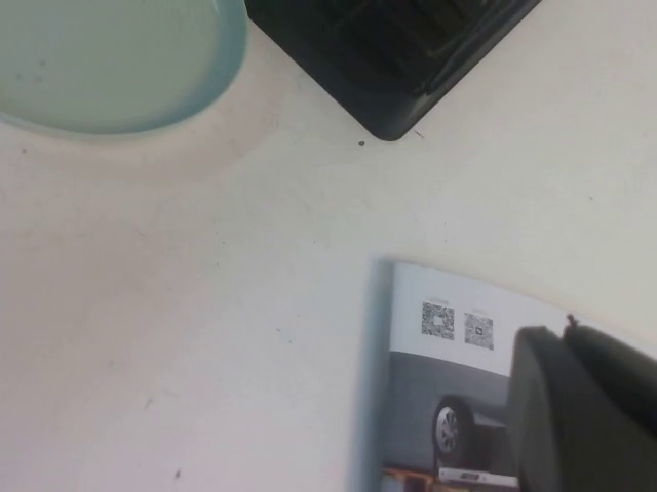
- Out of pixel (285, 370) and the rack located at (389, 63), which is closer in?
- The nearer one is pixel (285, 370).
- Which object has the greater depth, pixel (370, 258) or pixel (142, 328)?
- My answer is pixel (370, 258).
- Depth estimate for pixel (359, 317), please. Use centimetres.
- About 35.8 cm.
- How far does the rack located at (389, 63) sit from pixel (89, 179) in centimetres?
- Roughly 19.4 cm.
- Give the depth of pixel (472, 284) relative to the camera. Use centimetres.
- 38.0 cm from the camera.
